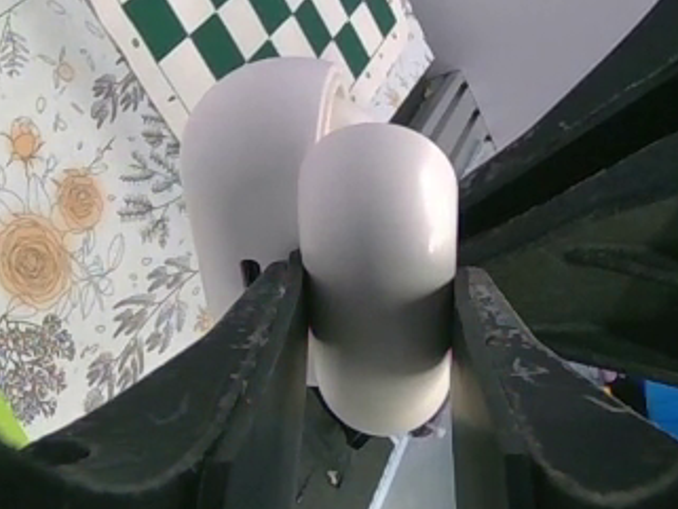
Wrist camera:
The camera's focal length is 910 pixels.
Distance from the surface at column 505, row 212 to the lid @ column 250, row 151?
6 cm
Find the depth of the lid @ column 250, row 151.
14 cm
What's the depth to the surface at column 505, row 212?
18 cm
Depth reading at the surface at column 275, row 463?
10 cm
